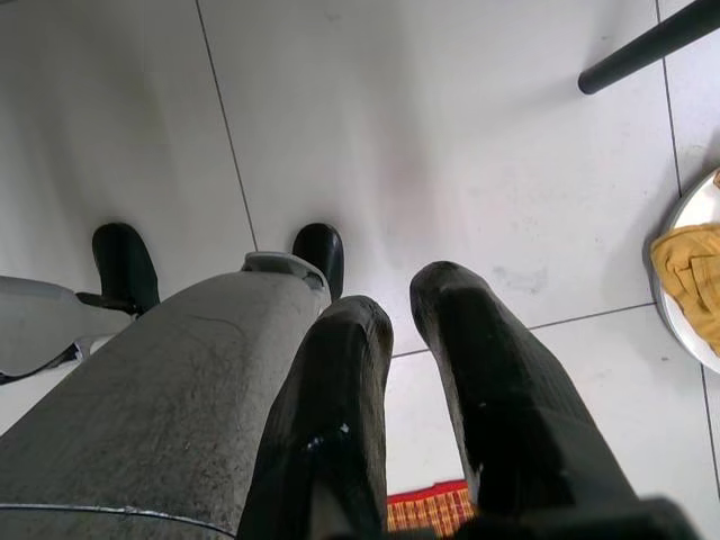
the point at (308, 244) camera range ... 58 cm.
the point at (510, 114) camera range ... 60 cm.
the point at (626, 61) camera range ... 49 cm.
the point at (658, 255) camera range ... 61 cm.
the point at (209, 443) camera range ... 11 cm.
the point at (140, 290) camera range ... 58 cm.
